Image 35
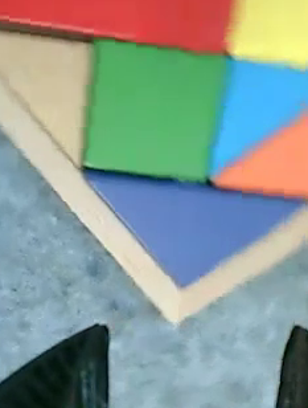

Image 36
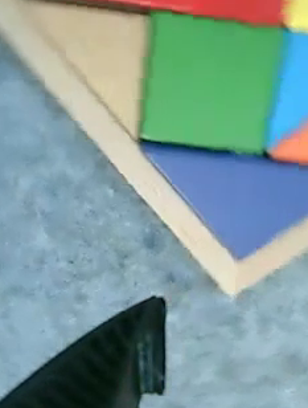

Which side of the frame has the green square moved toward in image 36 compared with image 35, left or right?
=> right
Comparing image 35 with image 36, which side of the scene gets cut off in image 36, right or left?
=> right
